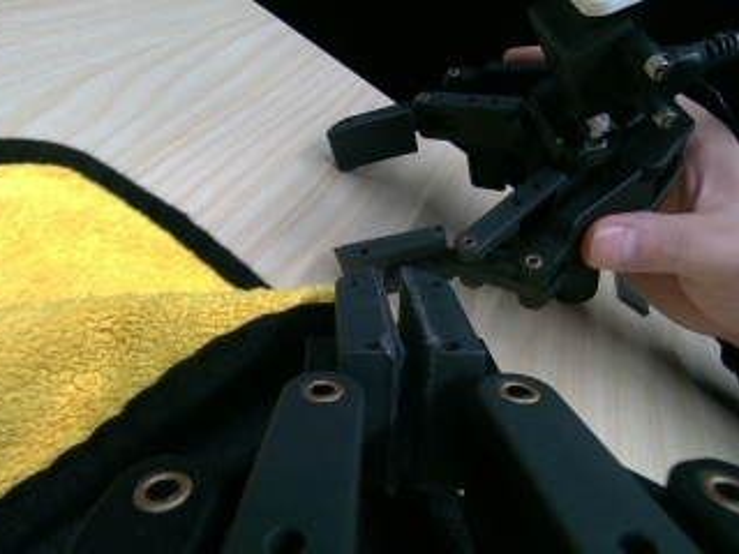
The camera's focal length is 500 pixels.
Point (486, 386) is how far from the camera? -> 2.9 inches, roughly.
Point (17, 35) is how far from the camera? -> 7.7 inches, roughly.
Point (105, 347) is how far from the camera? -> 4.1 inches, roughly.
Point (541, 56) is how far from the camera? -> 9.0 inches, roughly.
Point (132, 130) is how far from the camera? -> 7.7 inches, roughly.
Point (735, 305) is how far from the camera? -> 7.8 inches, roughly.
